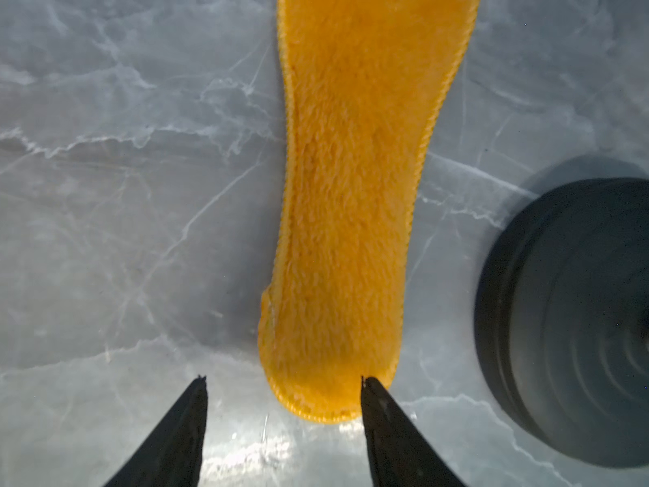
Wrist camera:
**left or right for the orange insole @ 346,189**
Right, no doubt.

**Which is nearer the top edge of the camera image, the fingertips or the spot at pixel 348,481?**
The fingertips are nearer the top of the camera image than the spot at pixel 348,481.

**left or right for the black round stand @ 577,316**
Right, no doubt.

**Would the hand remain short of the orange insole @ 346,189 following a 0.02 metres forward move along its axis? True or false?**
True

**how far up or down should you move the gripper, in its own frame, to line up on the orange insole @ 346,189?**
It's 5.6 centimetres up.

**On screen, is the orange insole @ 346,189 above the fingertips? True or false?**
True.

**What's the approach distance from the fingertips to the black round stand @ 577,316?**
Around 2.4 centimetres forward.

